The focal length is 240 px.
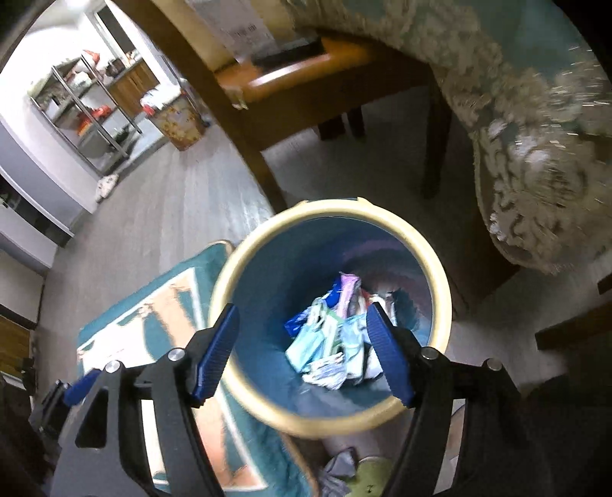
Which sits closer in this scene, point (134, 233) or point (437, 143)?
point (437, 143)

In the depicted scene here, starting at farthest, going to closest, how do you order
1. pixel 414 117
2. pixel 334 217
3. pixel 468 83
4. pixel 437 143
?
pixel 414 117
pixel 437 143
pixel 334 217
pixel 468 83

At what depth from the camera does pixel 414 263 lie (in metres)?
0.243

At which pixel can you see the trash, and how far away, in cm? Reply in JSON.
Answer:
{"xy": [333, 344], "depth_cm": 34.0}

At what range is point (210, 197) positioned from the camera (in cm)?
79.0

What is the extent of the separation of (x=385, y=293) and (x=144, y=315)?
1.359 feet

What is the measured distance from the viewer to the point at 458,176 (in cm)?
54.3

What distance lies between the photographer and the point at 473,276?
1.375 ft

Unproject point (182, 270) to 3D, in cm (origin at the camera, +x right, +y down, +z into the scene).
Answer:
(-19.6, 3.1, 34.2)

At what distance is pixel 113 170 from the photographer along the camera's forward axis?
1492mm

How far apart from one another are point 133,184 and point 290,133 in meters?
1.415

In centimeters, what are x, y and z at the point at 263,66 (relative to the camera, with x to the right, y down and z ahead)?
(-4.5, -20.4, 19.9)

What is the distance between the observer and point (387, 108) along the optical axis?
764mm

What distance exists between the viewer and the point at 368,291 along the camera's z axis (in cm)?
37.9

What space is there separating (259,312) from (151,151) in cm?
164.7

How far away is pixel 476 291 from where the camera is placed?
40.4 centimetres

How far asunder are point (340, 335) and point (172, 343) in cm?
25.2

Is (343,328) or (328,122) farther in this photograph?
(328,122)
